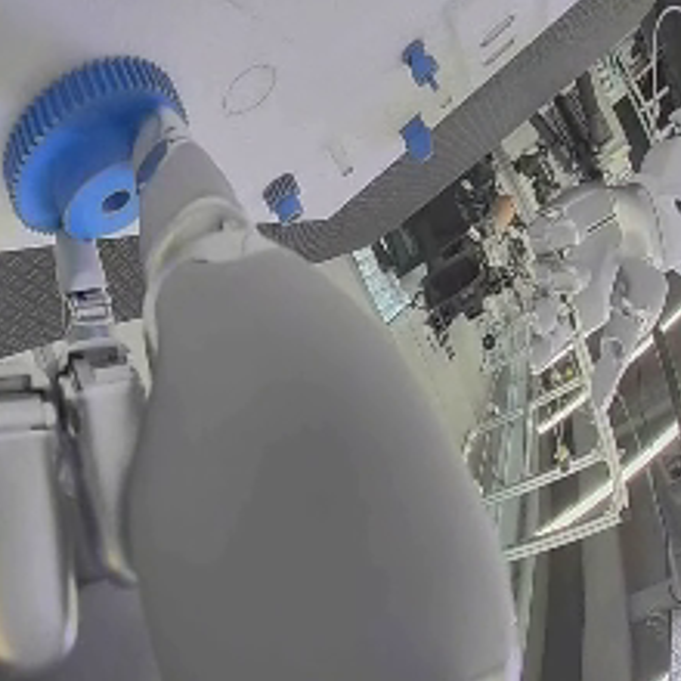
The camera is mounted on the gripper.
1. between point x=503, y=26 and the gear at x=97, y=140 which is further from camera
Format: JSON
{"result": "point x=503, y=26"}
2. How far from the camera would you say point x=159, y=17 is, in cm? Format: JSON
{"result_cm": 9.0}
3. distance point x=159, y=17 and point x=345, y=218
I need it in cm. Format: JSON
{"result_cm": 38.6}
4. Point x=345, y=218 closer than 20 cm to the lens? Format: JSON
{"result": false}
